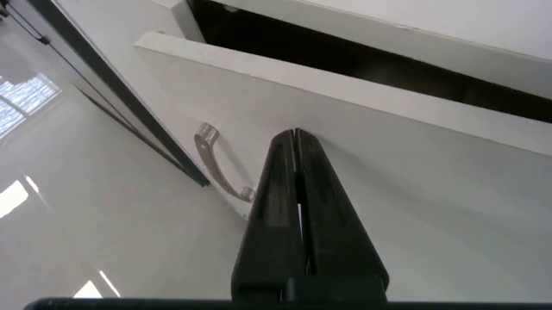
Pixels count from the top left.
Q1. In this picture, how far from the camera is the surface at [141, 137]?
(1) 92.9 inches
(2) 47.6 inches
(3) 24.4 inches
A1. 2

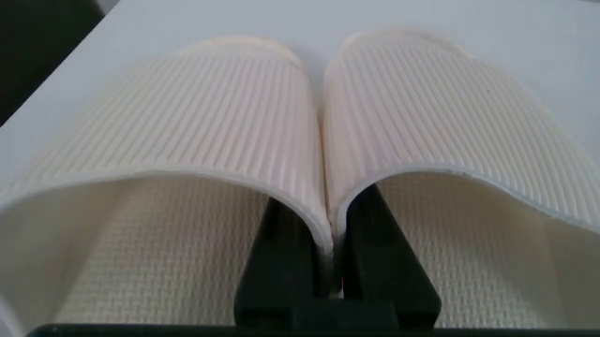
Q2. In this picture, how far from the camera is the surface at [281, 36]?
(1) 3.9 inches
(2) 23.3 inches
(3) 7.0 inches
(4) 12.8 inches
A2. 4

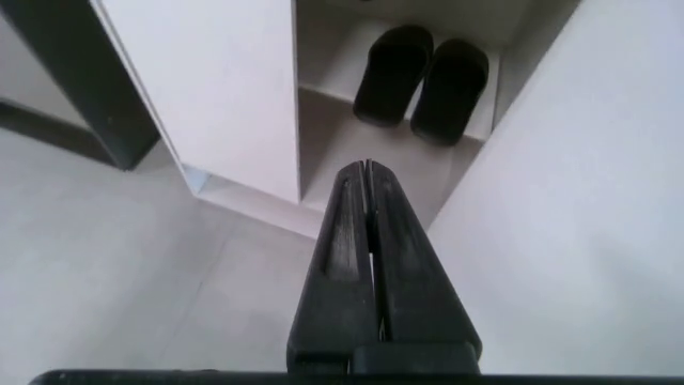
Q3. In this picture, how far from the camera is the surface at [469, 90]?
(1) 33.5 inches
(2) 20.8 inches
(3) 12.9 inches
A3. 2

